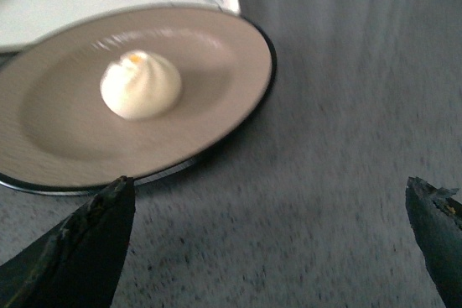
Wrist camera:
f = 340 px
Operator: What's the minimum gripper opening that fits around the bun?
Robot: I'd say 2.2 in.
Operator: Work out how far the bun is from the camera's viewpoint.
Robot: Approximately 9.1 in.
